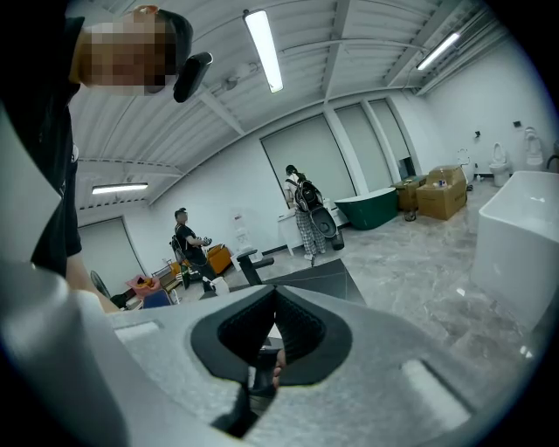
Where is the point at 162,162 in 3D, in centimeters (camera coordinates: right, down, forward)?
(-243.0, -125.0, 220.3)

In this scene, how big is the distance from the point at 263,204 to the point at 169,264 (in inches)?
131.44

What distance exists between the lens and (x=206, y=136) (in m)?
2.21

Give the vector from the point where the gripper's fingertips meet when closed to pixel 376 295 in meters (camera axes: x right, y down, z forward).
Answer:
(0.929, 0.630, 0.829)

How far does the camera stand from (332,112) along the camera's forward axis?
2231mm

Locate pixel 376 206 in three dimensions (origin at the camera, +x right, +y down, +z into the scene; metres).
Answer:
(1.736, -0.244, 1.938)

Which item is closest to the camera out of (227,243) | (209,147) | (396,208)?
(396,208)

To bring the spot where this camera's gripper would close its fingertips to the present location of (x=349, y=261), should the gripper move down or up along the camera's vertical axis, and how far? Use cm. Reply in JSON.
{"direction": "down", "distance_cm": 49.0}

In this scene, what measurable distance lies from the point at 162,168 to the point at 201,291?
2792 mm

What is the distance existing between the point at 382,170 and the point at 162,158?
474.5 centimetres

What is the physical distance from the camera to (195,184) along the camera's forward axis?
117.98 inches

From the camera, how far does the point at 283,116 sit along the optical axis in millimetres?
2445

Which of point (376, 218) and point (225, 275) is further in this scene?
point (225, 275)

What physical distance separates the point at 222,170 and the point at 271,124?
1.52m

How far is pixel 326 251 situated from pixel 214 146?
310.8 centimetres

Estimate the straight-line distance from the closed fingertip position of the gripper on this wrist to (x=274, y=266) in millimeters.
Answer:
2353

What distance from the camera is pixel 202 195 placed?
3018mm

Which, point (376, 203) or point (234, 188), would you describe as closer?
point (376, 203)

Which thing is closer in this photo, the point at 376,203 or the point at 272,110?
the point at 376,203

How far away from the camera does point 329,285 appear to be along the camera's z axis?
41.5cm

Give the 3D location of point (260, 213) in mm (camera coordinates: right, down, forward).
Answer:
(-330, -160, 2902)

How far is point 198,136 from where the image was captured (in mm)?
2100

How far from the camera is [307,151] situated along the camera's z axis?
260.0cm

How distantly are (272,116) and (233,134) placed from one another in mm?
881

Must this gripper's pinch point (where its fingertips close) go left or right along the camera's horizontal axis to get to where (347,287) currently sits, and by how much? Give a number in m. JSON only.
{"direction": "right", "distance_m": 0.238}

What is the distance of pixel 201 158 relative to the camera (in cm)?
264.0

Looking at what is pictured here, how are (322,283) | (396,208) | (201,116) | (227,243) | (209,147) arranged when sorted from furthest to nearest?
(227,243) → (209,147) → (396,208) → (201,116) → (322,283)
